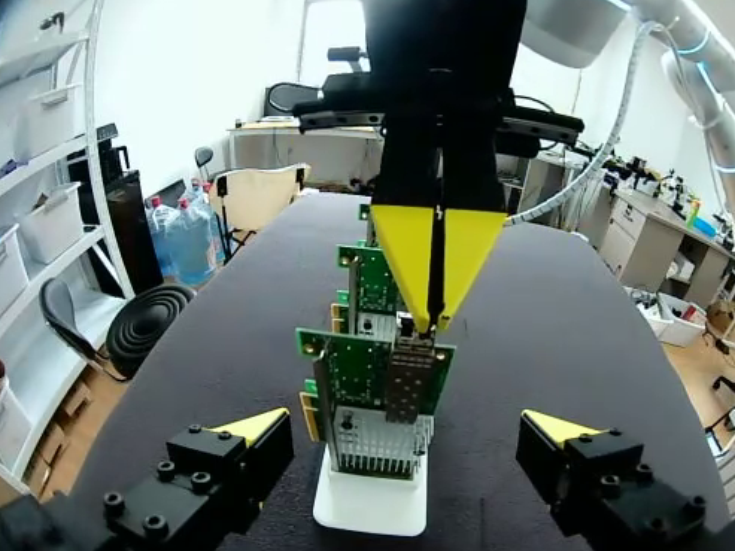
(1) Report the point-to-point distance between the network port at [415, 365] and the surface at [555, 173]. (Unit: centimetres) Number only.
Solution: 298.8
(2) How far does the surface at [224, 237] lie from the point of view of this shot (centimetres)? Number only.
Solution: 149.0
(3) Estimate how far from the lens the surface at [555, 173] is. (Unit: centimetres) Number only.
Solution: 238.6
